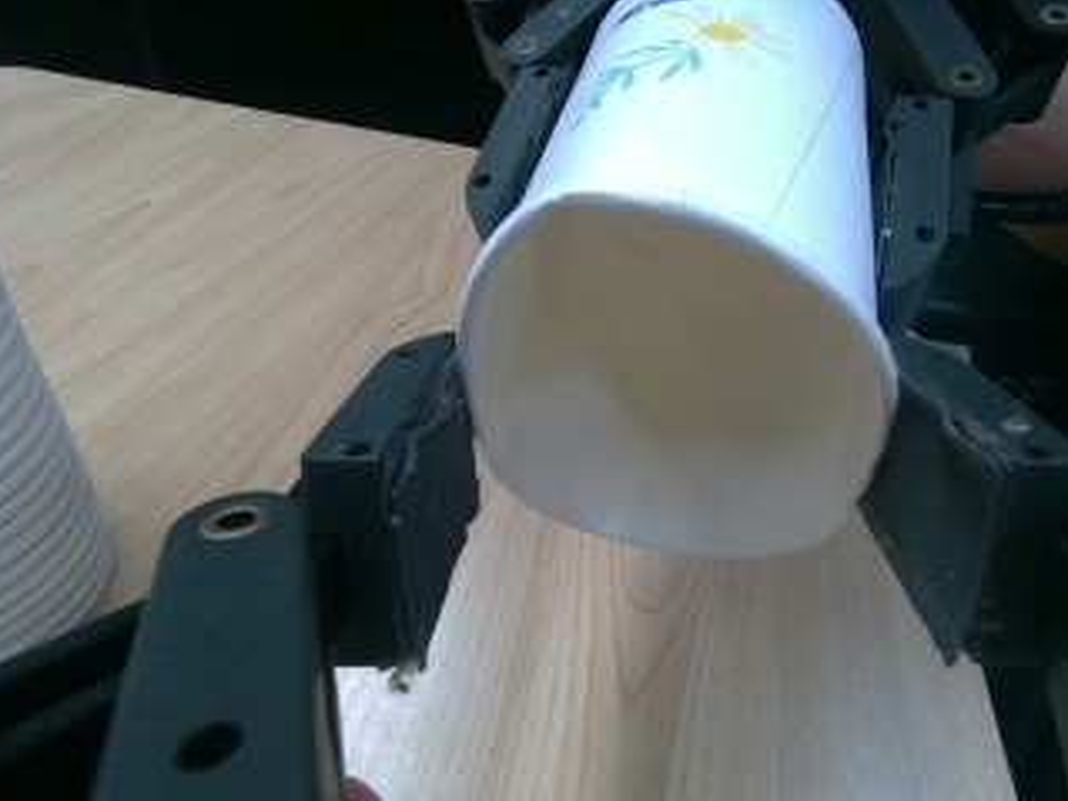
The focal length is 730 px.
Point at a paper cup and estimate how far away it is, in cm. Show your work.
Position in the image: (681, 370)
Edge pixels: (473, 276), (872, 276)
Apparent size = 872 − 473 = 399 px
True size ≈ 4.7 cm
Depth = focal length × true size ÷ apparent size = 730 × 4.7 ÷ 399 = 8.6 cm
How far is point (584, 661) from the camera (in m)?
0.20
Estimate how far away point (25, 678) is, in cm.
6.2
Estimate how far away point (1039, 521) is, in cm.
7.5
